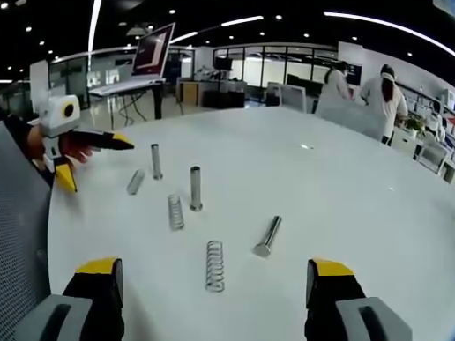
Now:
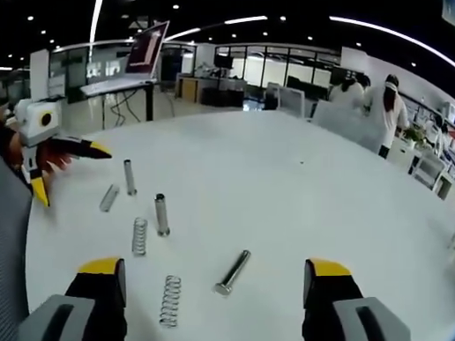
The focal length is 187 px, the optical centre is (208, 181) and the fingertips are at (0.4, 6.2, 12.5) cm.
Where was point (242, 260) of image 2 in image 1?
[275, 224]
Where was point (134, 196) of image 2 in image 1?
[160, 180]
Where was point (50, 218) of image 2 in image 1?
[73, 207]
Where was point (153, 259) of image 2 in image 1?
[191, 230]
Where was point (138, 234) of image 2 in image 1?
[174, 210]
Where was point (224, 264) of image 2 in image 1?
[259, 229]
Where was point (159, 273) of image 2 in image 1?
[198, 242]
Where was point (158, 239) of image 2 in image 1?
[192, 213]
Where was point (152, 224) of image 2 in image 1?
[184, 200]
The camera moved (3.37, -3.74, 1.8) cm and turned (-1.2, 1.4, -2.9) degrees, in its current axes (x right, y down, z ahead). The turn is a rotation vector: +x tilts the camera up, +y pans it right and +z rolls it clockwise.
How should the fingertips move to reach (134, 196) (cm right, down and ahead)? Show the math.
Same point in image 1: (160, 180)
Lens distortion: too large to triangulate
Estimated depth ≈ 28.4 cm
Right of the camera ≈ -11.8 cm
Down from the camera ≈ 2.5 cm
From the fingertips = (right, down, depth) - fingertips = (-11.8, 2.5, 28.4) - (0.4, 6.2, 12.5) = (-12.2, -3.7, 15.9) cm
Between the fingers? no
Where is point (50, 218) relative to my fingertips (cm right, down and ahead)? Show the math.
Same point in image 1: (73, 207)
Lens distortion: too large to triangulate
Estimated depth ≈ 21.2 cm
Right of the camera ≈ -24.8 cm
Down from the camera ≈ 6.0 cm
From the fingertips = (right, down, depth) - fingertips = (-24.8, 6.0, 21.2) - (0.4, 6.2, 12.5) = (-25.2, -0.2, 8.7) cm
Between the fingers? no
